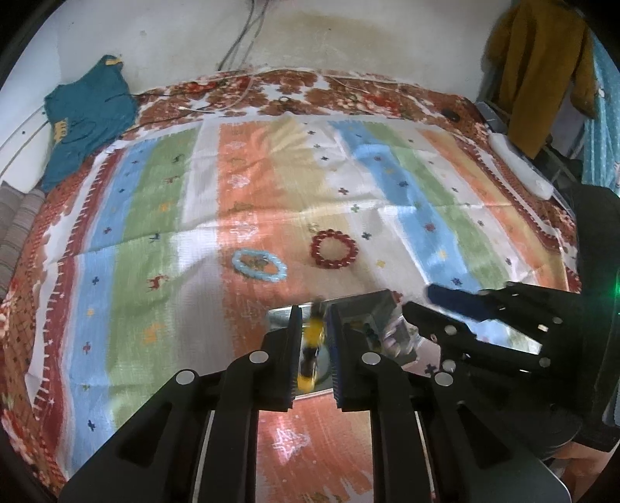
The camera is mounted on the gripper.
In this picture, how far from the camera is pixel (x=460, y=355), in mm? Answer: 96 millimetres
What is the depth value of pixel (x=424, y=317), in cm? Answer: 13.8 centimetres
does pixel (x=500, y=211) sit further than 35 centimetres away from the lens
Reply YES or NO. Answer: YES
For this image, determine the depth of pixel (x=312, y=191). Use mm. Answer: 428 millimetres
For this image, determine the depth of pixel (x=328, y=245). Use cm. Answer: 36.6 centimetres
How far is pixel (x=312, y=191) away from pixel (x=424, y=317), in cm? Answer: 33.8 centimetres
